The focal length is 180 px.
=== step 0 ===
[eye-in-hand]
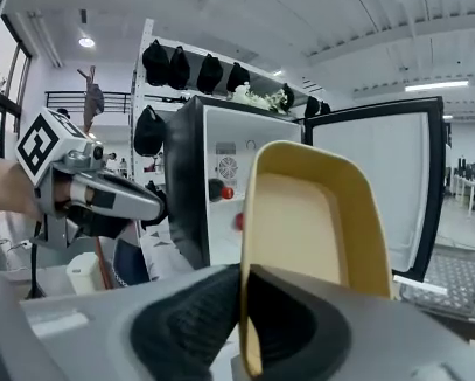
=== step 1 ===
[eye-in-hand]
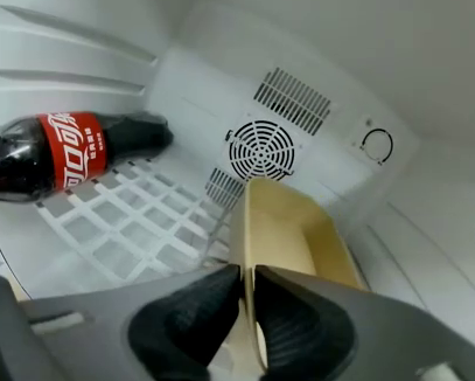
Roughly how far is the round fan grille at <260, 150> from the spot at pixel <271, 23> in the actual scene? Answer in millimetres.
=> 155
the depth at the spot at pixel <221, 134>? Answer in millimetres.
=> 221
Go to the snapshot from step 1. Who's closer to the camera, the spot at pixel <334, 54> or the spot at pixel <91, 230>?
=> spot at pixel <91, 230>
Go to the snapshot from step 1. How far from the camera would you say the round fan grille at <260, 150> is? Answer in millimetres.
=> 219
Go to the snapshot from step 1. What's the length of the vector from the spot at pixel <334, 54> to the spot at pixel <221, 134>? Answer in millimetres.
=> 169
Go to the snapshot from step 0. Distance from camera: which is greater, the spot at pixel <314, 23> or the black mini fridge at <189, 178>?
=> spot at pixel <314, 23>
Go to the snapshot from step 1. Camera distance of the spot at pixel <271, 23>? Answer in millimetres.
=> 151
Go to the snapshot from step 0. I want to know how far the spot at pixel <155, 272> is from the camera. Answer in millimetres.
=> 530
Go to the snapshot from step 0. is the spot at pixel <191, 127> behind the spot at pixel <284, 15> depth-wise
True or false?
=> false
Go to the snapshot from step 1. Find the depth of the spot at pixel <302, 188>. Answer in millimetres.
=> 228
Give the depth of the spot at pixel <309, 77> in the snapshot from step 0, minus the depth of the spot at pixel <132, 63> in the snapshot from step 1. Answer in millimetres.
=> 2451
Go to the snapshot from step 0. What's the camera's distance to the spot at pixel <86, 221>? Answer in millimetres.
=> 201
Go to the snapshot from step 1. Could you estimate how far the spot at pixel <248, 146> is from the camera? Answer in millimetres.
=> 220
